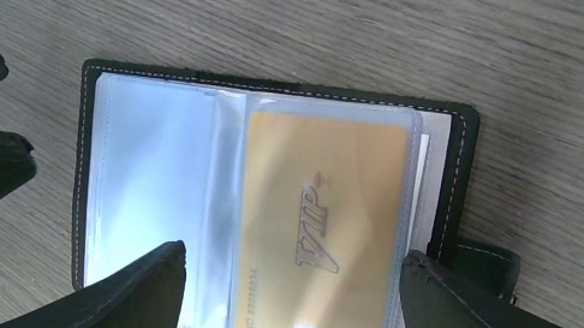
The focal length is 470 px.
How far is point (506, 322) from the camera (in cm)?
8.8
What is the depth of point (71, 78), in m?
0.202
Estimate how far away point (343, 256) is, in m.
0.156
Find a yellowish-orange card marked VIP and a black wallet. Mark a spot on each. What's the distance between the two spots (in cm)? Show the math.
Yellowish-orange card marked VIP: at (322, 178), depth ≈ 15.5 cm
Black wallet: at (298, 190), depth ≈ 15.9 cm
Gap across the image ≈ 0.9 cm
Depth gap = 15.9 − 15.5 = 0.4 cm
Straight-line distance = √(gap across the image² + depth gap²) = √(0.9² + 0.4²) = 1.0 cm
